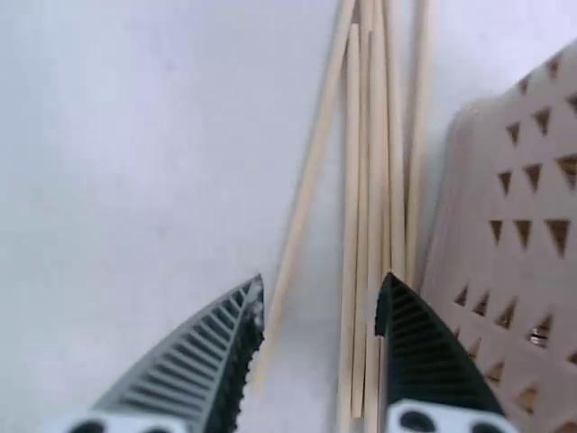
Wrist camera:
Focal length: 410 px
How far does the camera sit from the point at (x=270, y=308)? Spell it out.
Nineteen centimetres.
Let me know the depth of the point at (x=175, y=154). Spell it out.
Nineteen centimetres.
What depth does the camera see the point at (x=168, y=105) at? Spell it out.
Nineteen centimetres.
What distance is there between the point at (x=270, y=308) and the point at (x=363, y=44)? Spell it out.
Thirteen centimetres.
Looking at this photo, what's the depth of the point at (x=172, y=65)? Spell it out.
Nineteen centimetres.
Estimate how far from the lens the point at (x=363, y=44) is. Spell it out.
Eighteen centimetres.
Measure the straight-line distance from the point at (x=168, y=105) to the point at (x=172, y=65). Spell it out.
Two centimetres.
What depth does the camera see the point at (x=305, y=25) at? Spell it out.
Nineteen centimetres.
